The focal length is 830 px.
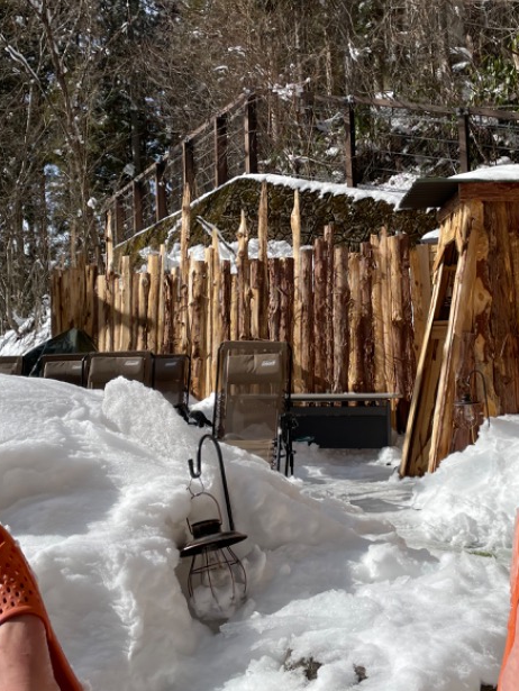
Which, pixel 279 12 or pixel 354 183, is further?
pixel 279 12

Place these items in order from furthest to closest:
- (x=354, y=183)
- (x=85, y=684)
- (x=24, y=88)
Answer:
(x=24, y=88) → (x=354, y=183) → (x=85, y=684)

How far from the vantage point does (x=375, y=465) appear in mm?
7046

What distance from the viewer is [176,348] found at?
9.34 metres

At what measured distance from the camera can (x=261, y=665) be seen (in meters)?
2.26

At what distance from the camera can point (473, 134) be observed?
45.7 ft

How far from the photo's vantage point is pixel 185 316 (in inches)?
362

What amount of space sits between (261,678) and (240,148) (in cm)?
1428

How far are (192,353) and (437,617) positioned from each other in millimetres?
6825

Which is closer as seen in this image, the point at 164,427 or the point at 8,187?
the point at 164,427

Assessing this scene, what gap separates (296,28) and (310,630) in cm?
1604

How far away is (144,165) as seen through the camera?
23.0m

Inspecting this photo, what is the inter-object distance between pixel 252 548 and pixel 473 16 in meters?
14.8

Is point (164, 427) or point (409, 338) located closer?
point (164, 427)

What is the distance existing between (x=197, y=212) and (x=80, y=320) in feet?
12.1

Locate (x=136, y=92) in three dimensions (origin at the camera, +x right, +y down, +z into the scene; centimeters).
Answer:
(-342, -701, 2246)

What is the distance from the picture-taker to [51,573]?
2.34 m

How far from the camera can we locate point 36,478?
9.17 ft

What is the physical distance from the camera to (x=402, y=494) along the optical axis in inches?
222

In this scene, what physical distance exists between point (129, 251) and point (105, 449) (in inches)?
577

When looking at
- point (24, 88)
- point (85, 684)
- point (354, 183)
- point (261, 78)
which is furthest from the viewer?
point (24, 88)

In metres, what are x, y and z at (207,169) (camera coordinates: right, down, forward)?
(-1.07, -3.60, 16.62)

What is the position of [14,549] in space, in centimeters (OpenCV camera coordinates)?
(-53, 44, 187)
